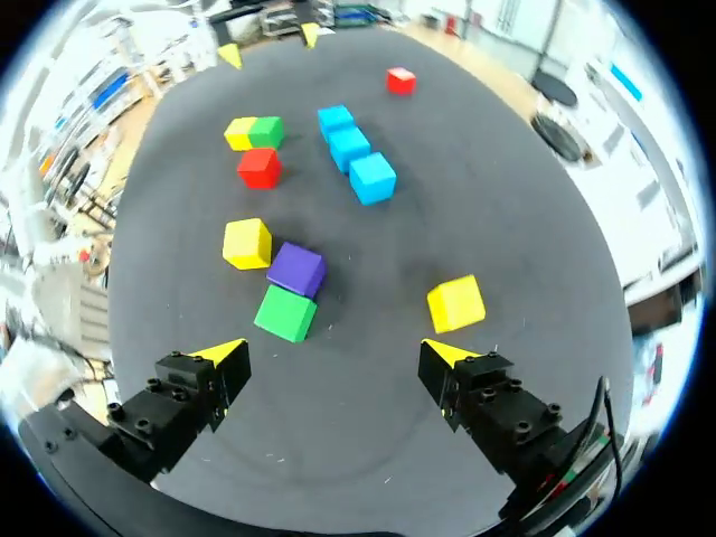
### Of the point at (238, 207) and the point at (229, 149), which lies nearer to the camera?
Out of the point at (238, 207) and the point at (229, 149), closest to the camera is the point at (238, 207).

### Depth to the point at (288, 200), please. Answer in meters.
The point at (288, 200) is at a depth of 0.212 metres.

### Ranking the point at (446, 395) and the point at (474, 239) by distance from the camera, which comes out farther?
Of the pair the point at (446, 395) and the point at (474, 239), the one farther out is the point at (474, 239).

### i need the depth for the point at (192, 216)
Answer in meters.
The camera sees the point at (192, 216) at a depth of 0.214 metres.

### What distance is the point at (220, 283) from the camera at in meters?
The camera is separated from the point at (220, 283) by 0.187 metres.

